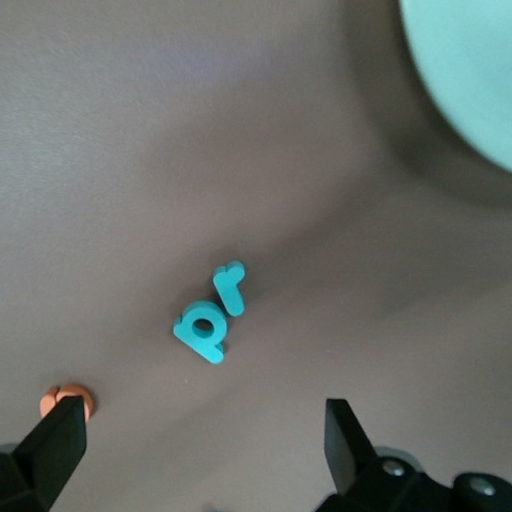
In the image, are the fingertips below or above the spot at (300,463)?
above
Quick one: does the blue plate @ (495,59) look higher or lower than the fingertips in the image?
higher
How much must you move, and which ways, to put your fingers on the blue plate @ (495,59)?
5.0in to the right; 5.7in up; 1.3in forward
